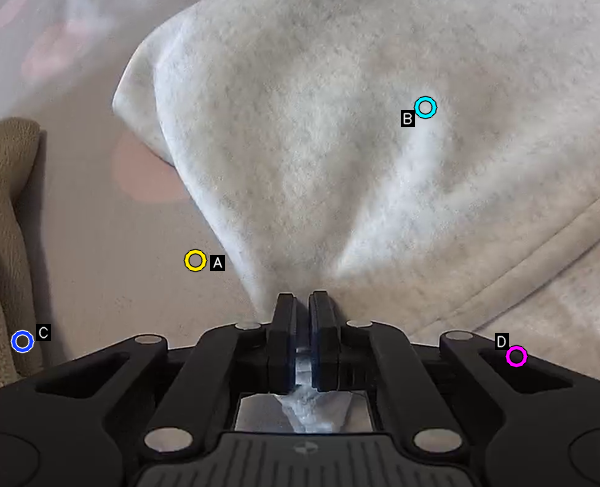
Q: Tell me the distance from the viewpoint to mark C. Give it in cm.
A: 17.5 centimetres
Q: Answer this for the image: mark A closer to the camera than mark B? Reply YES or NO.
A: NO
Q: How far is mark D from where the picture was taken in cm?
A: 8.7 centimetres
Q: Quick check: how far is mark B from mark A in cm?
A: 11.1 centimetres
